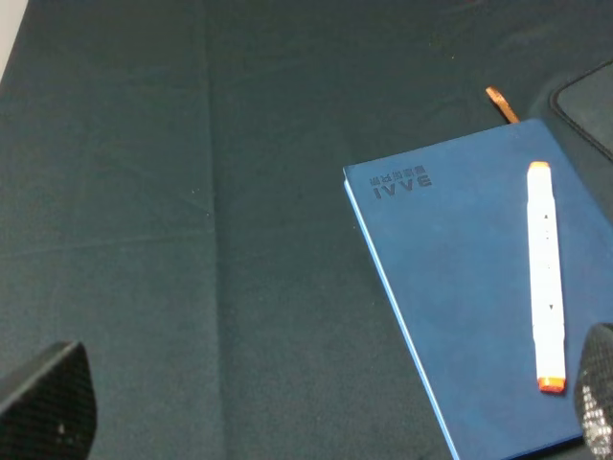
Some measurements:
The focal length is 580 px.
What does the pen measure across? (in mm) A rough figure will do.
19

